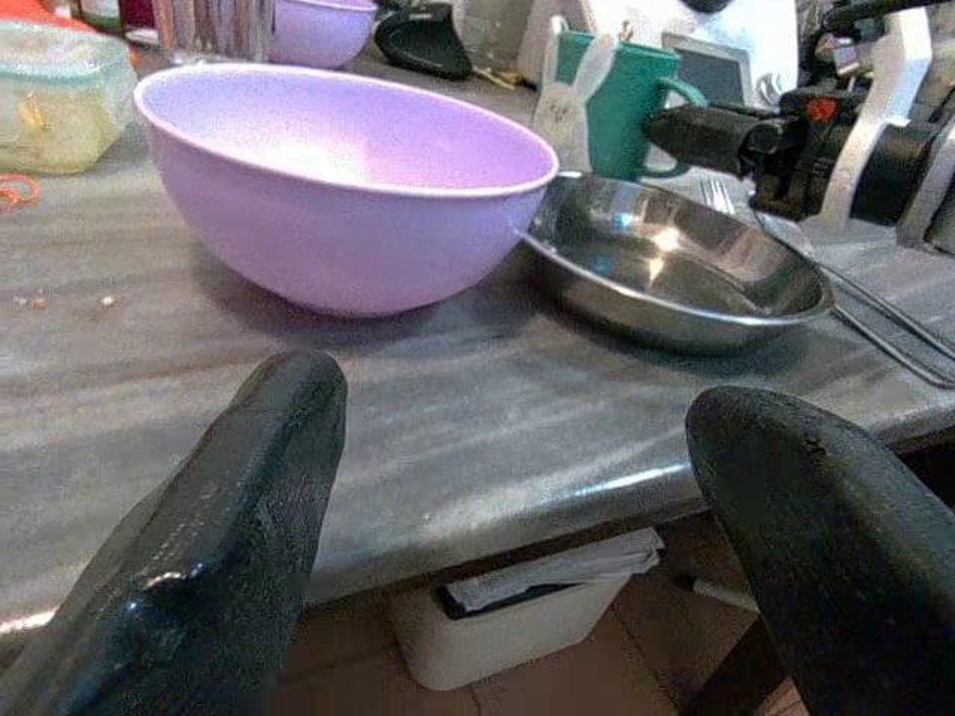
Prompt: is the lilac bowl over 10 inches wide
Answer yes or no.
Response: No

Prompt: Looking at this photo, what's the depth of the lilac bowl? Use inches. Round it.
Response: 6

